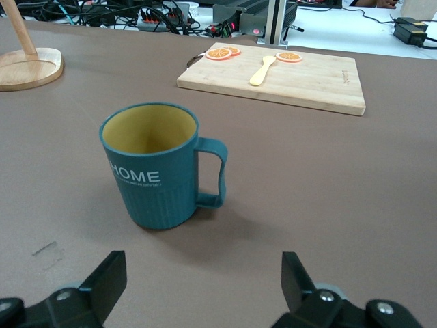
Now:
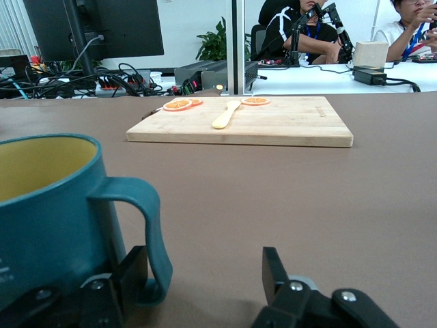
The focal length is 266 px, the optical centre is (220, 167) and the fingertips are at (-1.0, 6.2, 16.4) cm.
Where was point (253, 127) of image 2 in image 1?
[284, 87]
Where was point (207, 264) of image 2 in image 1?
[243, 190]
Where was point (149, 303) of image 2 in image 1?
[213, 206]
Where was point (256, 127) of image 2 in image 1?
[286, 88]
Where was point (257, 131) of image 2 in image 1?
[286, 92]
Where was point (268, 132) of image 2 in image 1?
[296, 95]
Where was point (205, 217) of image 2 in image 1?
[241, 160]
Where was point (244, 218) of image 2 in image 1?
[269, 164]
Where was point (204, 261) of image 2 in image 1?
[241, 188]
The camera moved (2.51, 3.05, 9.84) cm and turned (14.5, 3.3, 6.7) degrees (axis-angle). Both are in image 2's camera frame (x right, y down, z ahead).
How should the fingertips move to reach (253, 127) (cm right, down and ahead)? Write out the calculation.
Same point in image 1: (284, 87)
Lens distortion: small
With the camera's turn undone = (284, 87) rotated by (-14.5, -3.3, -6.7) degrees = (260, 151)
Parallax in y = 151 − 127 = 24 px
Pixels from centre = 151 − 167 = -16 px
Depth = (focal length × move down − pixels from centre × move ahead) ÷ parallax = (266 × 3.05 − (-16) × 9.84) ÷ 24 = (811.3 − (-157.44)) ÷ 24 = 968.74 ÷ 24 = 40.4 cm
Right of the camera = (x − centre x) × depth ÷ focal length = (253 − 220) × 40.4 ÷ 266 = 5.0 cm
Down from the camera = (y − centre y) × depth ÷ focal length = (127 − 167) × 40.4 ÷ 266 = -6.1 cm
From the fingertips = (right, down, depth) − fingertips = (5.0, -6.1, 40.4) − (-1.0, 6.2, 16.4) = (6.0, -12.3, 24.0) cm
Between the fingers? no
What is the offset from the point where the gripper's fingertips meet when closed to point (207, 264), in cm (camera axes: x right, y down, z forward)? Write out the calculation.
Same point in image 1: (243, 190)
Lens distortion: small
With the camera's turn undone = (243, 190) rotated by (-14.5, -3.3, -6.7) degrees = (235, 258)
Parallax in x = 235 − 207 = 28 px
Pixels from centre = 235 − 220 = 15 px
Depth = (focal length × move right − pixels from centre × move ahead) ÷ parallax = (266 × 2.51 − 15 × 9.84) ÷ 28 = (667.66 − 147.6) ÷ 28 = 520.06 ÷ 28 = 18.6 cm
Right of the camera = (x − centre x) × depth ÷ focal length = (207 − 220) × 18.6 ÷ 266 = -0.9 cm
Down from the camera = (y − centre y) × depth ÷ focal length = (264 − 167) × 18.6 ÷ 266 = 6.8 cm
From the fingertips = (right, down, depth) − fingertips = (-0.9, 6.8, 18.6) − (-1.0, 6.2, 16.4) = (0.1, 0.6, 2.2) cm
Between the fingers? no
